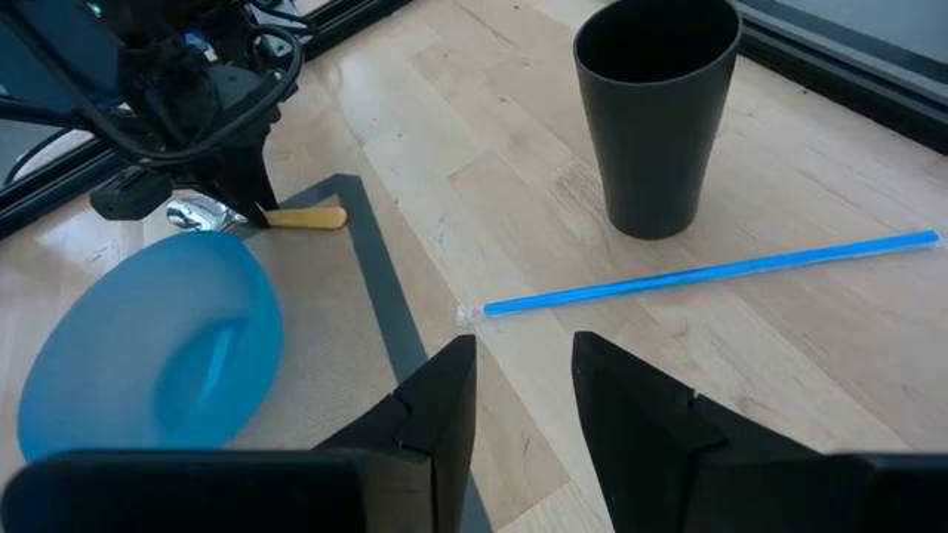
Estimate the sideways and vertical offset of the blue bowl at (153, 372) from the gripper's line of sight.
Left: 25.5 cm, down: 14.4 cm
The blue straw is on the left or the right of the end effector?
Right
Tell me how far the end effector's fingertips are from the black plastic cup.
Approx. 22.9 cm
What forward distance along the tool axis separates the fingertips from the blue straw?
Approx. 15.9 cm
